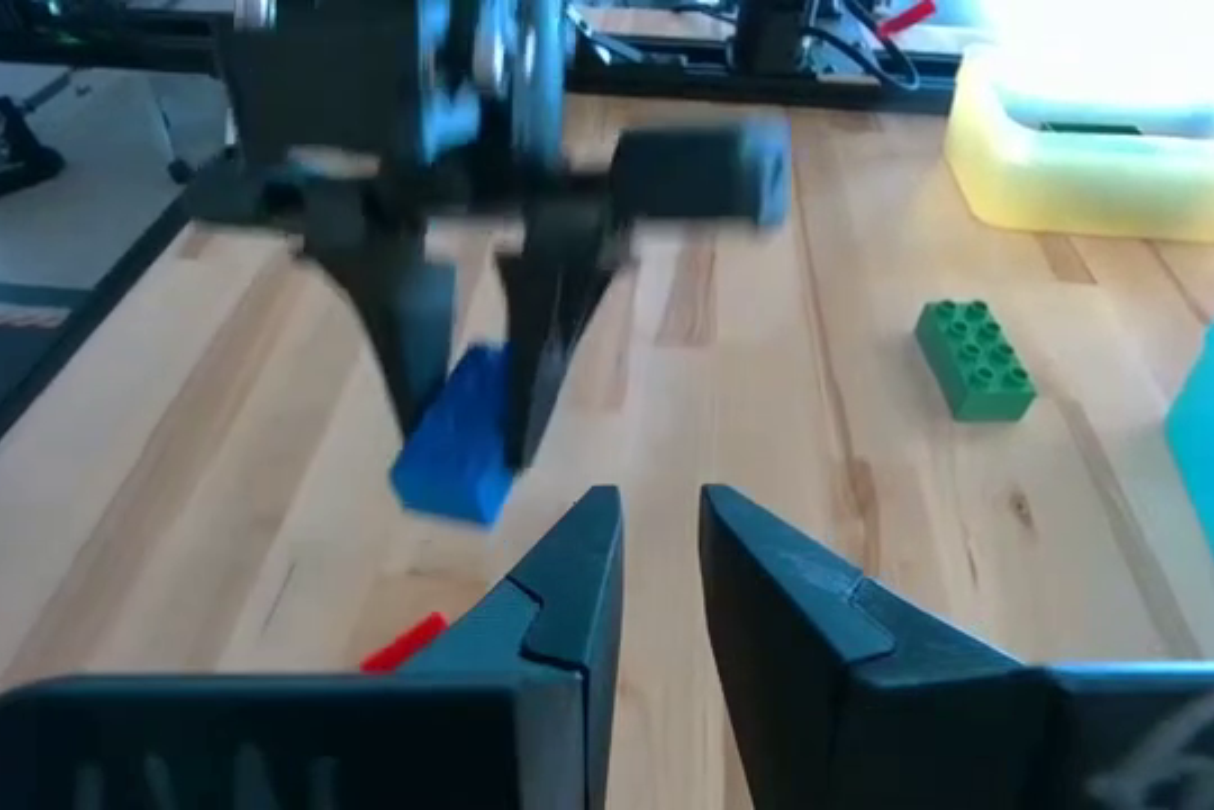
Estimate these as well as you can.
Question: Between the yellow bin and the blue block at (x=455, y=475), which is nearer the lens?
Answer: It's the blue block.

Question: Does a 1.7cm opening suffice to grasp the green block at (x=974, y=361) across its width? Answer yes or no.
Answer: No.

Question: Give an estimate of the overall length of the green block at (x=974, y=361).
Answer: Best guess, 6.3cm.

Question: Camera distance of the green block at (x=974, y=361)?
Answer: 33.8cm, roughly.

Question: how far between the green block at (x=974, y=361) and the blue block at (x=455, y=475)
Answer: Straight line: 24.9cm.

